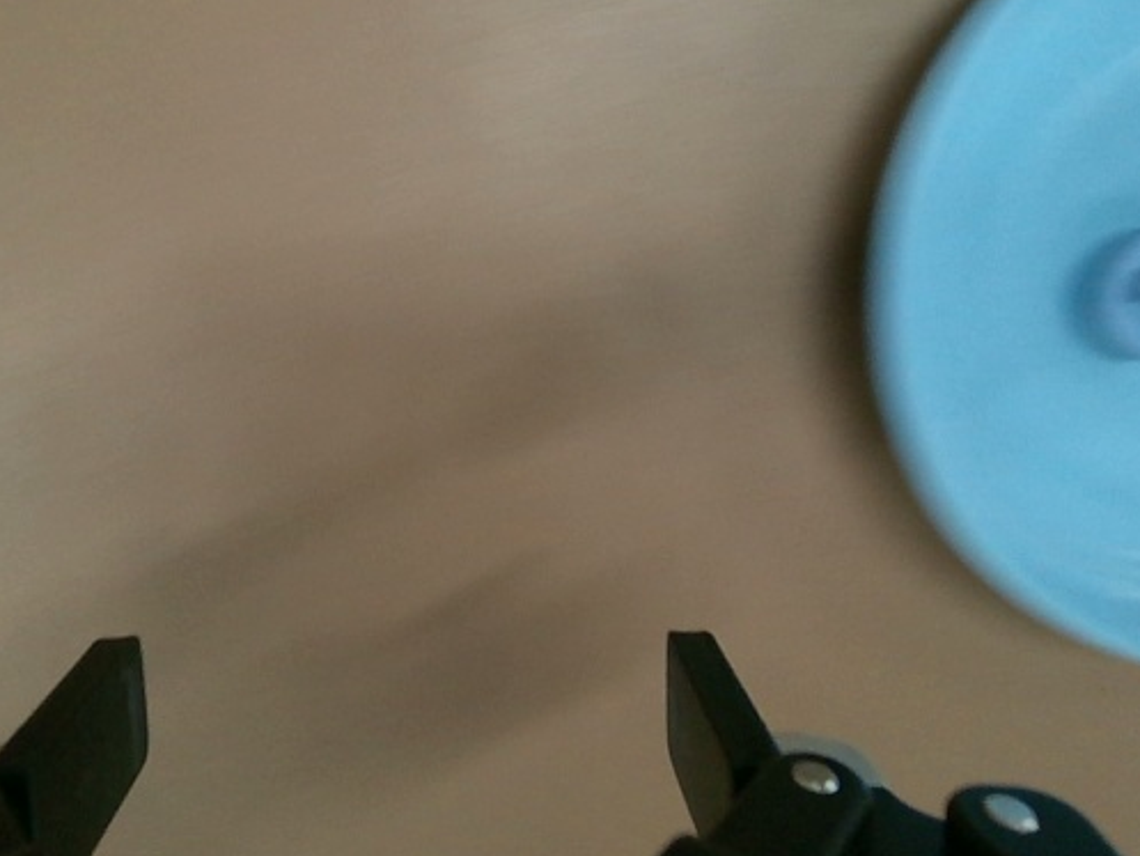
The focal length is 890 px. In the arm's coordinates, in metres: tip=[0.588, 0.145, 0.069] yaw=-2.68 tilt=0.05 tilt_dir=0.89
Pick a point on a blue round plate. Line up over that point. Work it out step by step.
Blue round plate: at (1033, 439)
Spot straight below the gripper: (433, 514)
Offset right in the picture ≈ 0.154 m
Offset up in the picture ≈ 0.020 m
Picture right, in the arm's axes = (cos(yaw), sin(yaw)) = (cos(-2.68), sin(-2.68)) = (-0.895, -0.445)
Picture up, in the arm's axes = (-sin(yaw), cos(yaw)) = (0.445, -0.895)
Move = offset right × picture right + offset up × picture up = 0.154 × (-0.895, -0.445) + 0.020 × (0.445, -0.895) = (-0.129, -0.086) m
Goal = tip + move = (0.588, 0.145) + (-0.129, -0.086) = (0.459, 0.059) m
Length of the move = √((-0.129)² + (-0.086)²) = 0.155 m
Lined up to begin with (within 0.02 m)? 0.155 ≥ 0.02, so no
